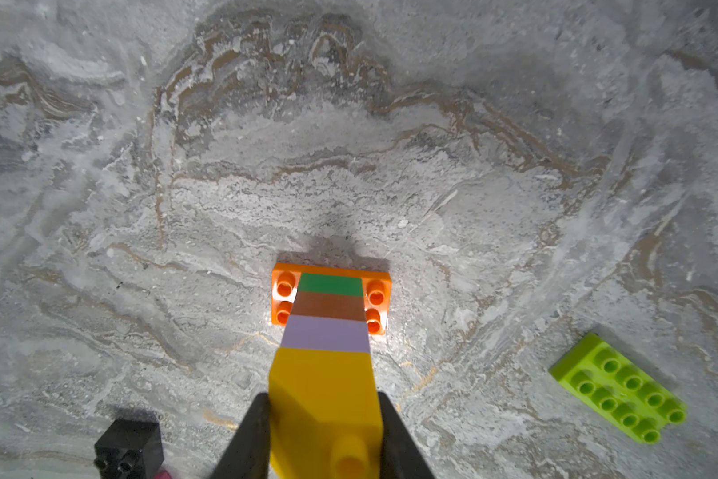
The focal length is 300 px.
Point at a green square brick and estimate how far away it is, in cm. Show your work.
Location: (592, 371)
Edges: (601, 415), (637, 368)
Apparent size = sqrt((637 - 601)^2 + (415 - 368)^2) = 59 px
True size: about 3.0 cm
Distance from the camera = focal length * true size / apparent size = 300 * 3.0 / 59 = 15.3 cm
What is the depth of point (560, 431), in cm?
18.4
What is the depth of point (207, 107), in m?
0.15
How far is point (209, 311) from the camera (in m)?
0.18
